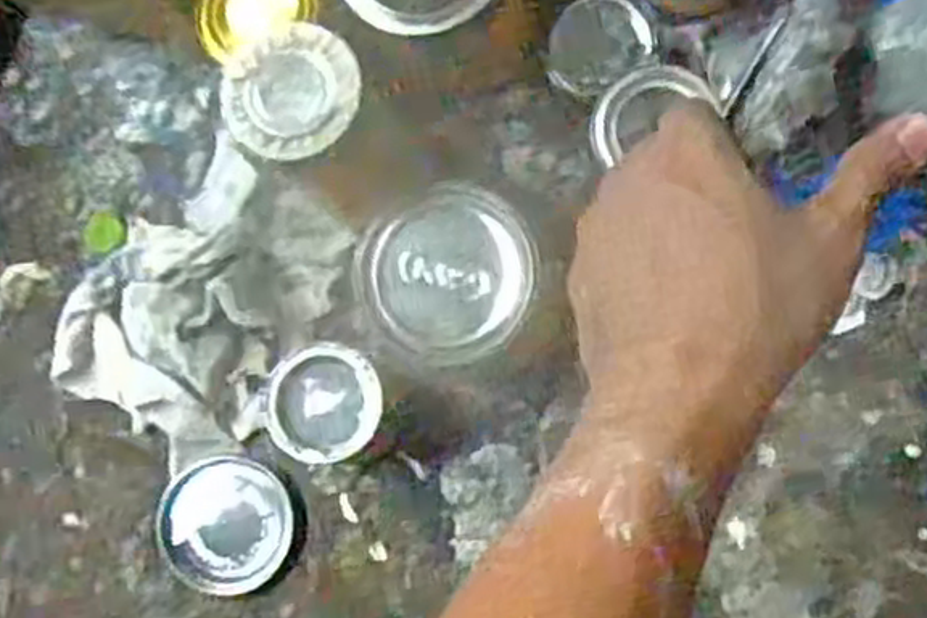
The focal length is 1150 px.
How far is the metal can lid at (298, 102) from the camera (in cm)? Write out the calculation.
Opposite edges: (218, 93), (362, 93)
Real size ≈ 7.7 cm
Size in the image = 362 - 218 = 144 px
Depth = focal length × real size / size in the image = 1150 × 7.7 / 144 = 61.5 cm
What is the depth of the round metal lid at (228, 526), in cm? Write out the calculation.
Opposite edges: (155, 526), (299, 526)
Real size ≈ 9.8 cm
Size in the image = 299 - 155 = 144 px
Depth = focal length × real size / size in the image = 1150 × 9.8 / 144 = 78.3 cm
